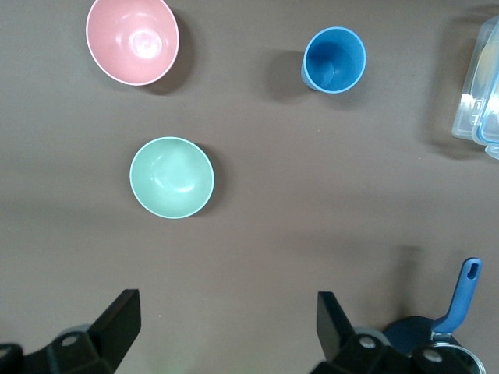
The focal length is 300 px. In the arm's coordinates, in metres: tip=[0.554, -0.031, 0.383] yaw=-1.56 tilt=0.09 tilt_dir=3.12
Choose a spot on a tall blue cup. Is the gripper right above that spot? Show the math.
Tall blue cup: at (333, 66)
Where the gripper would land: (243, 177)
Error right in the image ~ 0.150 m
Error up in the image ~ 0.186 m
Image right, in the arm's axes = (cos(yaw), sin(yaw)) = (cos(-1.56), sin(-1.56)) = (0.011, -1.000)
Image up, in the arm's axes = (-sin(yaw), cos(yaw)) = (1.000, 0.011)
Move = error right * image right + error up * image up = 0.150 * (0.011, -1.000) + 0.186 * (1.000, 0.011) = (0.188, -0.148) m
Goal = tip + move = (0.554, -0.031) + (0.188, -0.148) = (0.742, -0.179) m
Length of the move = sqrt(0.188**2 + (-0.148)**2) = 0.239 m
Lined up (within 0.02 m)? 0.239 >= 0.02, so no
